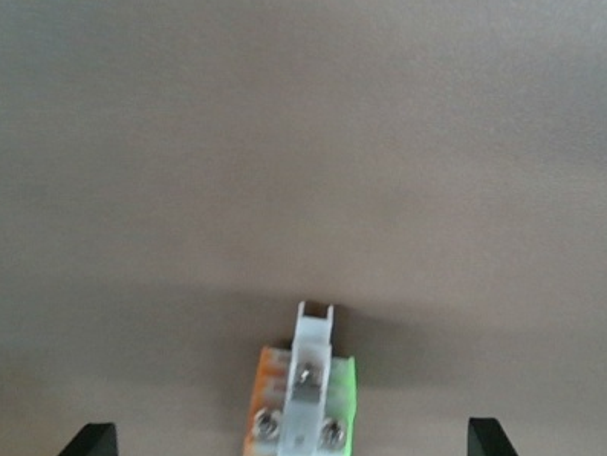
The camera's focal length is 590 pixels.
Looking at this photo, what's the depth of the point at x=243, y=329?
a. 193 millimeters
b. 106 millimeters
a

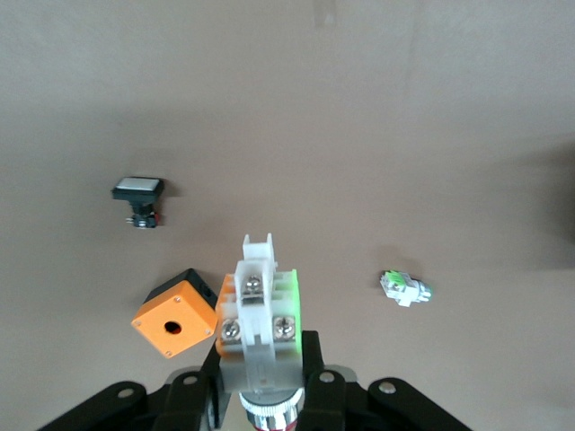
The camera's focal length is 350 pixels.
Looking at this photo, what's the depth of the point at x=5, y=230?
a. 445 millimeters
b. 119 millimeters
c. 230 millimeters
a

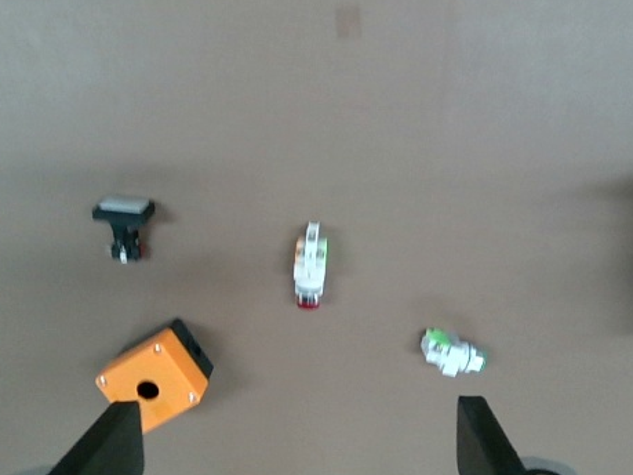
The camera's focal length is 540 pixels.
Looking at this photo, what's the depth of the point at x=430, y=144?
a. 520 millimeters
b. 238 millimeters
a

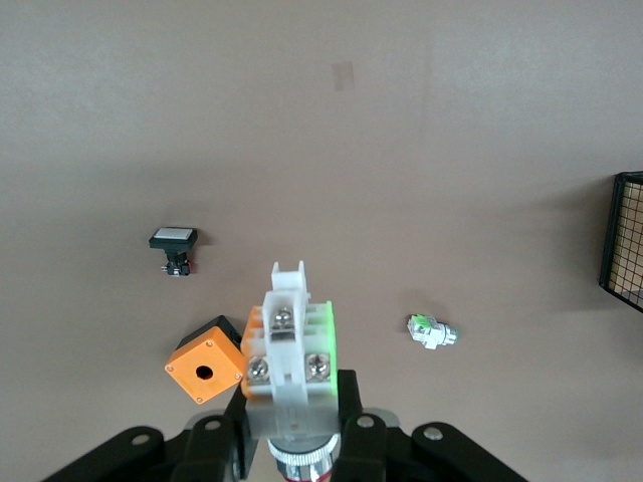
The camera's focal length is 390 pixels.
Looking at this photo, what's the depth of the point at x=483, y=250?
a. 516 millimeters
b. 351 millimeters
a

